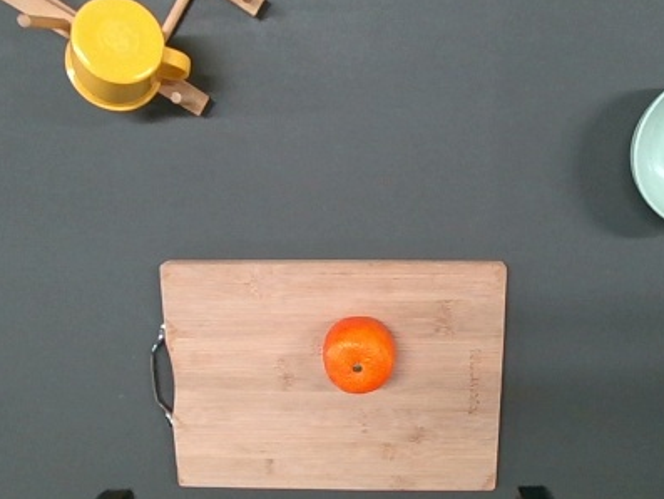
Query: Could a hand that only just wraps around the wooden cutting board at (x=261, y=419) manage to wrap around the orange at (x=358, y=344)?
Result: Yes
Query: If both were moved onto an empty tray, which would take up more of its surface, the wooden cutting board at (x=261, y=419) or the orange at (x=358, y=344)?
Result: The wooden cutting board
